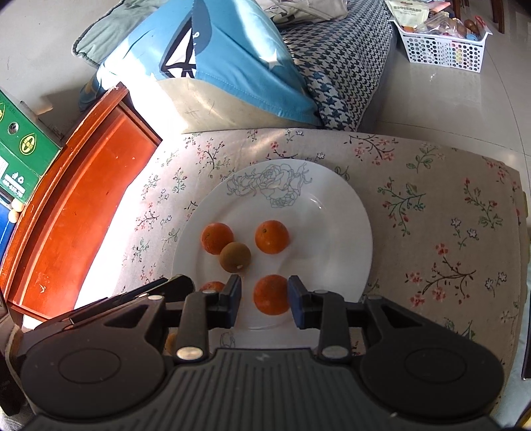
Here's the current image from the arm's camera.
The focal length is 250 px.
The real-world width of the orange at pixel (271, 237) is close to 3 centimetres.
The distance of the orange at pixel (271, 237) from the white plate at pixel (329, 252) is about 5 centimetres.
The white plate lies at roughly 20 centimetres from the camera.
